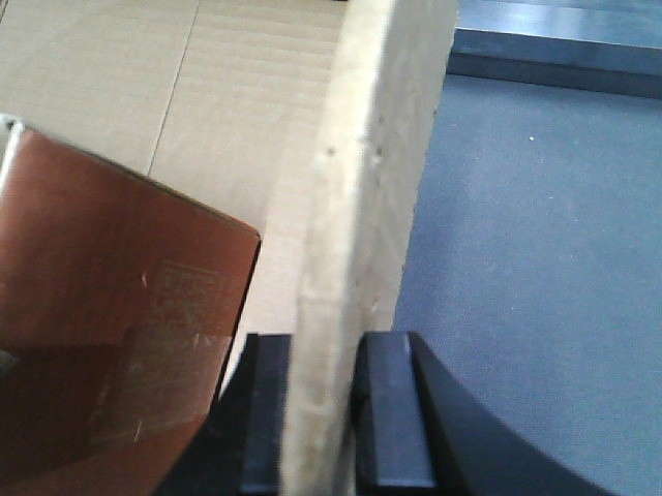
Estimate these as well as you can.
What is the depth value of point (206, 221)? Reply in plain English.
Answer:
The depth of point (206, 221) is 214 millimetres.
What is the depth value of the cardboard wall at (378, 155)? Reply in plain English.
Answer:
The depth of the cardboard wall at (378, 155) is 92 millimetres.
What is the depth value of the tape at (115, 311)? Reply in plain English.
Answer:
The depth of the tape at (115, 311) is 172 millimetres.
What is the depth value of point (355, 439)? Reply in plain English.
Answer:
The depth of point (355, 439) is 91 millimetres.
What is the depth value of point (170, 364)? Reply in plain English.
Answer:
The depth of point (170, 364) is 208 millimetres.
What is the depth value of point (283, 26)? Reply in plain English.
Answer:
The depth of point (283, 26) is 301 millimetres.
